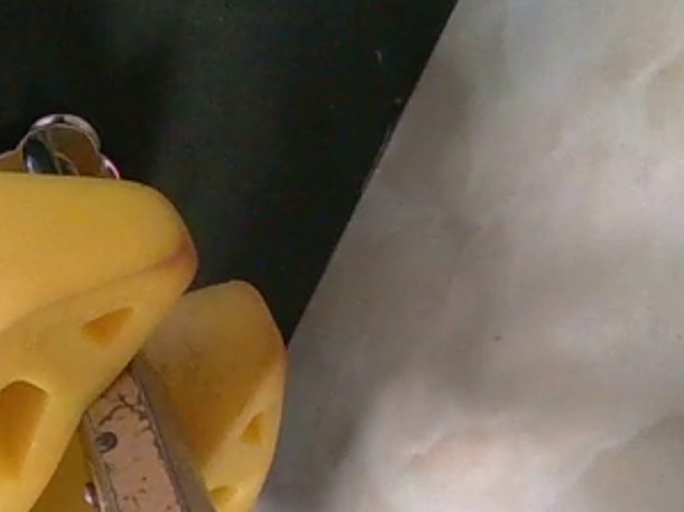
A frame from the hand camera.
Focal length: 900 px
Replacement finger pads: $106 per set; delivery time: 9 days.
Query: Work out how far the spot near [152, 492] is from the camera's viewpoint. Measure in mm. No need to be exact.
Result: 96mm
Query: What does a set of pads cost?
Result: A set of replacement finger pads costs $106.
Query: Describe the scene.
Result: Yellow gripper fingers with small cutouts reach in from the lower left, with a worn metal or painted bar between them. Behind them is a dark green or black area with a clear, shiny object partly hidden at the left. A pale, marbled surface fills the right side.
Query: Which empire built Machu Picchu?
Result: The Inca Empire
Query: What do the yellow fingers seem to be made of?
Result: Soft rubber or plastic
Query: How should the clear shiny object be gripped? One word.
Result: Gently
